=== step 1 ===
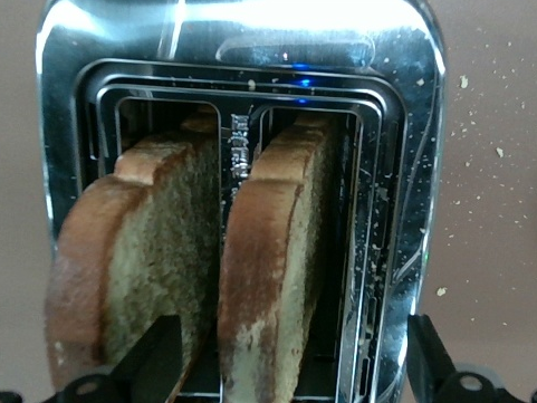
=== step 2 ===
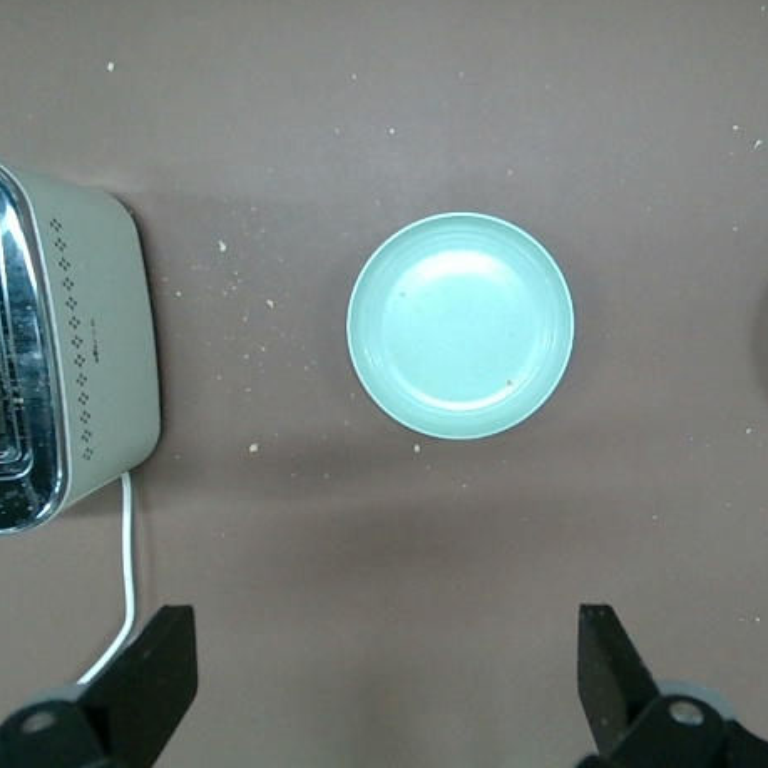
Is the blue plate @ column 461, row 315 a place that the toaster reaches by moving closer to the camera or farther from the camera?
Farther
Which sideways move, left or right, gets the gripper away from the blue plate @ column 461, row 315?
Left
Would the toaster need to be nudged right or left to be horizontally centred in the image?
Right
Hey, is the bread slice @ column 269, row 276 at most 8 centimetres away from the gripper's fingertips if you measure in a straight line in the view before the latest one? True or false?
True
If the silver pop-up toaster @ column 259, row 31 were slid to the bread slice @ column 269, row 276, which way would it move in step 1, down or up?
Down
